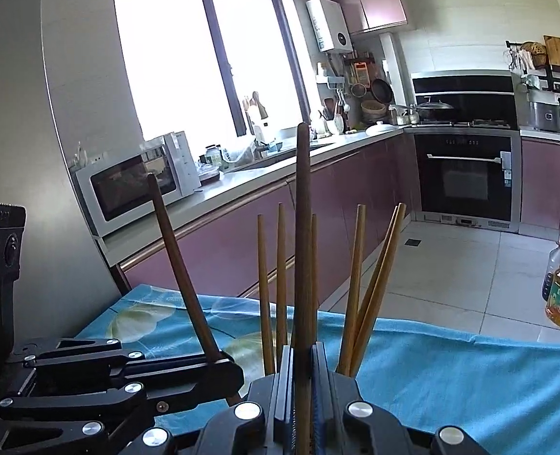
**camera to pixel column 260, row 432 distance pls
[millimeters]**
66 millimeters

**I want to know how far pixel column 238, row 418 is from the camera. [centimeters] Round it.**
7 centimeters

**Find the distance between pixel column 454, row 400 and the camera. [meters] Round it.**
0.21 meters

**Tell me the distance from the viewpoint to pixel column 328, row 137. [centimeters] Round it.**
229 centimeters

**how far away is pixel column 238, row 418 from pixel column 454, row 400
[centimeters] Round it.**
25 centimeters

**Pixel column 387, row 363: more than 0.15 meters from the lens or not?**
yes

